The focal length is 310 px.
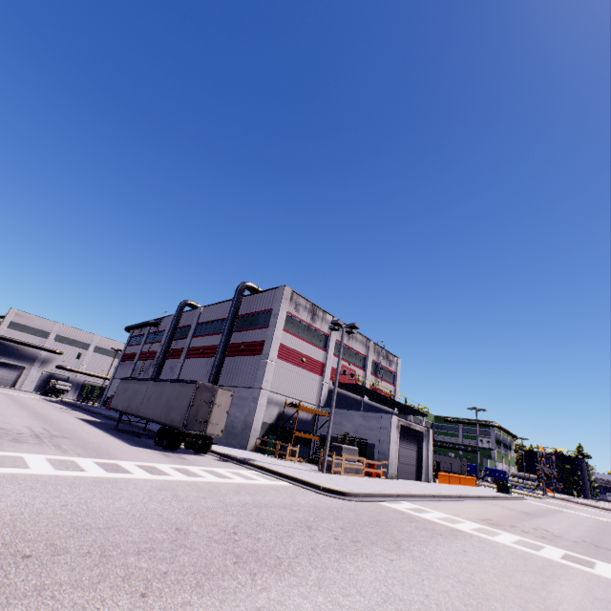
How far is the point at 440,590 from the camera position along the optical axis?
18.9 feet

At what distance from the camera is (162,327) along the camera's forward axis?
4728cm

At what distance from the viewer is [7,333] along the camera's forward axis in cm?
6256

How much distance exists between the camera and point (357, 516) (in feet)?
34.1

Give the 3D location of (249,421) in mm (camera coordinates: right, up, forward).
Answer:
(-4622, -9599, 25281)

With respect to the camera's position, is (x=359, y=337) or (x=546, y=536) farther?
(x=359, y=337)

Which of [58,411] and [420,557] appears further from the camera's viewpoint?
[58,411]

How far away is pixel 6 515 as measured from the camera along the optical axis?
208 inches

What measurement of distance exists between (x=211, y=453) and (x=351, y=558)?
15168 mm

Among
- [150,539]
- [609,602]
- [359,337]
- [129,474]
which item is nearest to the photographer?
[150,539]

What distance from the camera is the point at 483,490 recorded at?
35.0m

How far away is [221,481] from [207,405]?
22.0 ft

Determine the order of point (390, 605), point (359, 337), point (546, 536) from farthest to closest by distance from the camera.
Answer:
1. point (359, 337)
2. point (546, 536)
3. point (390, 605)

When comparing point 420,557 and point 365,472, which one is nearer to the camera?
point 420,557

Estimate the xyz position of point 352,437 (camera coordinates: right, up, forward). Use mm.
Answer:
(4068, -11382, 26297)

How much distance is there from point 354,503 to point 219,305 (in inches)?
1154

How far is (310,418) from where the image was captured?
30297 mm

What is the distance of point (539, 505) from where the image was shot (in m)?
32.8

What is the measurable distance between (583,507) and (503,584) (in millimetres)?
61614

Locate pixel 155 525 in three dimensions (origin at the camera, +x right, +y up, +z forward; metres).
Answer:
(-3.01, -4.41, 6.12)

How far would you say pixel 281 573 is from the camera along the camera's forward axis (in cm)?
516

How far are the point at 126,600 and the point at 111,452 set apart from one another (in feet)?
39.2

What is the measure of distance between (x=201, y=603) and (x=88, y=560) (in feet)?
6.04
